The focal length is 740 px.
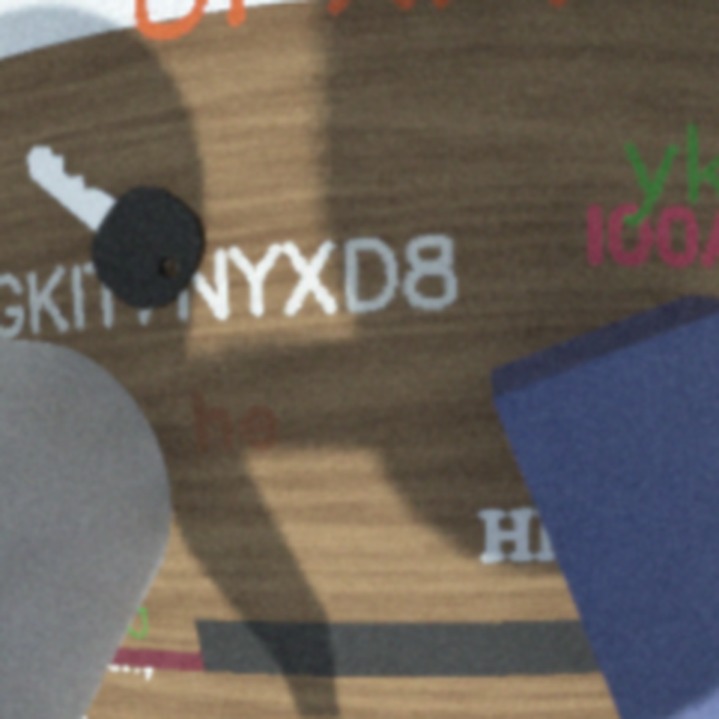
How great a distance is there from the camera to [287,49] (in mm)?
120

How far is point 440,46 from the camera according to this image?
4.55 inches

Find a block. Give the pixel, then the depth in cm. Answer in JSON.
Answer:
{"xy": [684, 544], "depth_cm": 9.0}

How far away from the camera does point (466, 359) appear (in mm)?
121

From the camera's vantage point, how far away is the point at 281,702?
0.135 metres

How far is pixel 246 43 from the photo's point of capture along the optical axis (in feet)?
0.397

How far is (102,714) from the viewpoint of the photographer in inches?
5.62

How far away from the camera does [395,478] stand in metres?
0.125

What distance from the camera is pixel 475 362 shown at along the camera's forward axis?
0.396ft
